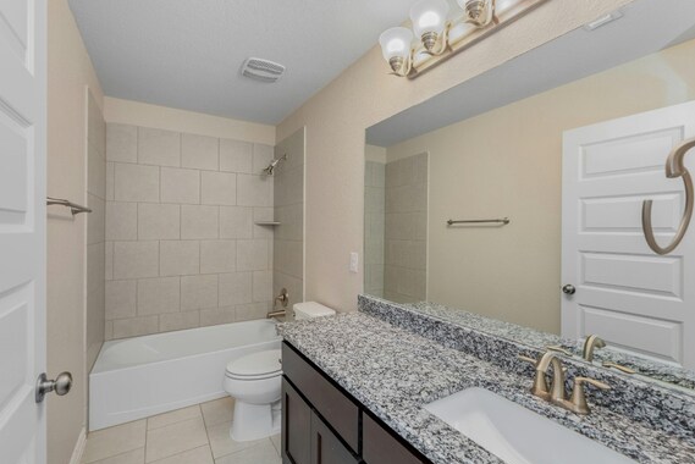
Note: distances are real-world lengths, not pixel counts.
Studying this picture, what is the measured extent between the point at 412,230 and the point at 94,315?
2.26 metres

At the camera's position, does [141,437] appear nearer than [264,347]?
Yes

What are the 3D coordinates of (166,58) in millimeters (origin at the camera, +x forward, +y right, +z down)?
(1934, -1127, -1081)

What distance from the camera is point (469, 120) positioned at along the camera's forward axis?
4.28 ft

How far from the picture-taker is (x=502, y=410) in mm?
933

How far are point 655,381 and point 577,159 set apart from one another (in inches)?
24.7

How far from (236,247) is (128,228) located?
2.93 ft

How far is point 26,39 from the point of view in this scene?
2.35ft

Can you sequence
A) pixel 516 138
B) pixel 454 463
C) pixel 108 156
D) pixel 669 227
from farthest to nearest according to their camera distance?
1. pixel 108 156
2. pixel 516 138
3. pixel 669 227
4. pixel 454 463

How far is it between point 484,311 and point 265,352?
162cm

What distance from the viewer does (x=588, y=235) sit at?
96 centimetres

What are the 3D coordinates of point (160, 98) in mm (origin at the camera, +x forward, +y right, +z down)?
(2533, -1526, -1087)

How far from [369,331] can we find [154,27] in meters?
1.92

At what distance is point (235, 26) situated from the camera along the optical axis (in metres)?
1.63

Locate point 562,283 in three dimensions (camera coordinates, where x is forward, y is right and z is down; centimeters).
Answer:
(103, 70, 17)

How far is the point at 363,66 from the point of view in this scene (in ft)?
6.29

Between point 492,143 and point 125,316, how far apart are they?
2970 mm

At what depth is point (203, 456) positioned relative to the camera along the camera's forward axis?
1.79 metres

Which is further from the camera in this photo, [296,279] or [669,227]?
[296,279]

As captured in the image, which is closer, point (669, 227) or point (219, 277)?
point (669, 227)

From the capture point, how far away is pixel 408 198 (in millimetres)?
1612

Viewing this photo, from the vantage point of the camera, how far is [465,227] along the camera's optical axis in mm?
1326

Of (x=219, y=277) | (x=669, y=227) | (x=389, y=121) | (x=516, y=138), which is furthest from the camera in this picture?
(x=219, y=277)
